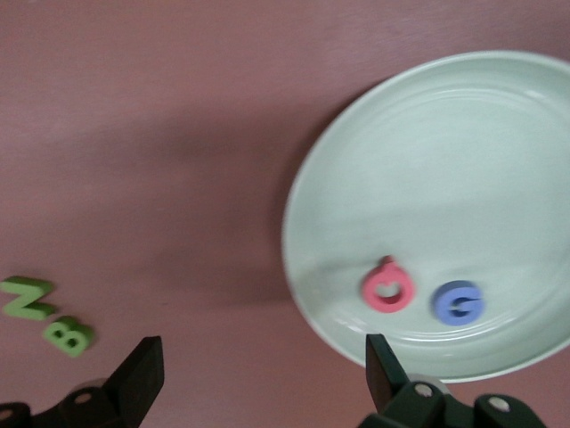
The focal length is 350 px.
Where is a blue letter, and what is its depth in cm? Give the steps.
Location: (459, 300)
Endpoints: (431, 303), (484, 303)
Size in the image = 484 - 431 = 53 px
Physical size ≈ 3.4 cm
Distance = focal length * physical size / size in the image = 350 * 3.4 / 53 = 22.5 cm
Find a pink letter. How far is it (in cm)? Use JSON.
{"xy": [387, 291], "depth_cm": 22.9}
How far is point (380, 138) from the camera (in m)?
0.20
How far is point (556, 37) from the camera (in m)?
0.18
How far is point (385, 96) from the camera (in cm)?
17.7
